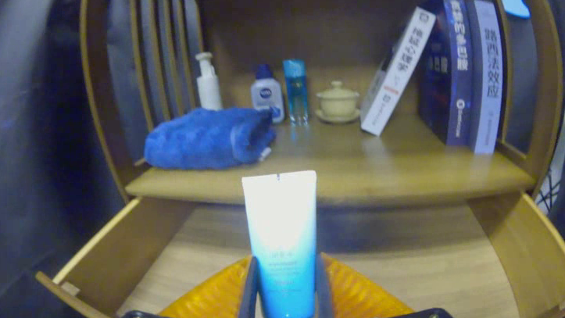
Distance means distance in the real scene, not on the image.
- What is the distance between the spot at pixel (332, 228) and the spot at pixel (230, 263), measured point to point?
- ~0.16 m
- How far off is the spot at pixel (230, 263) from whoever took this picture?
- ~0.31 m
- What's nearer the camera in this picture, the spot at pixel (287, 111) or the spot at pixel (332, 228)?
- the spot at pixel (332, 228)
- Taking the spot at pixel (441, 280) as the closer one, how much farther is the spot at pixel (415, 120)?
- ~0.23 m
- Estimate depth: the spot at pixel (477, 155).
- ~0.28 m
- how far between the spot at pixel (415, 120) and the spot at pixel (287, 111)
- ~0.26 m
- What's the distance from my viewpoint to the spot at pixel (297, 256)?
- ~0.12 m
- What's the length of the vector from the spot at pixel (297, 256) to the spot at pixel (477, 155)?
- ~0.31 m
